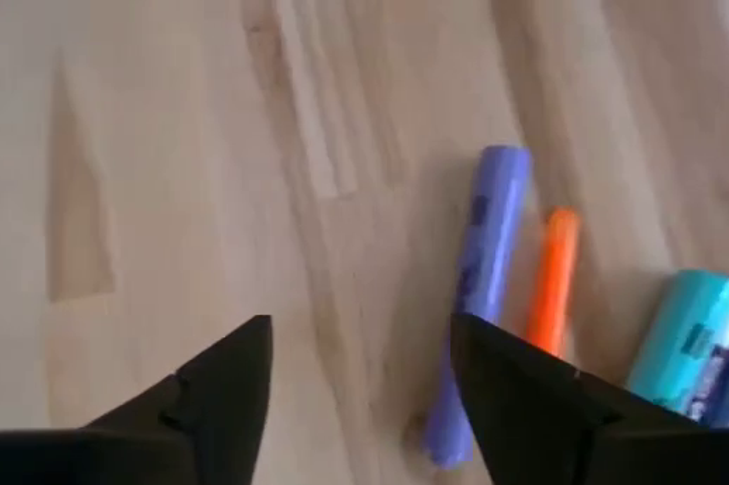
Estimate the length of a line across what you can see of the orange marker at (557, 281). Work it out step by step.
Actual size: about 1.3 cm
Edge pixels: (536, 278), (570, 283)
Apparent size = sqrt((570 - 536)^2 + (283 - 278)^2) = 34 px
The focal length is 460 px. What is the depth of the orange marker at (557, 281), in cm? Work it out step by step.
Distance from the camera = focal length * actual size / apparent size = 460 * 1.3 / 34 = 17.6 cm
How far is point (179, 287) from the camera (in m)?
0.197
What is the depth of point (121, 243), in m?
0.202
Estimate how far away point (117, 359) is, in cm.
19.7
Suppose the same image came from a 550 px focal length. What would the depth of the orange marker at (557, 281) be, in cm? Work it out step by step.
Distance from the camera = focal length * actual size / apparent size = 550 * 1.3 / 34 = 21.0 cm
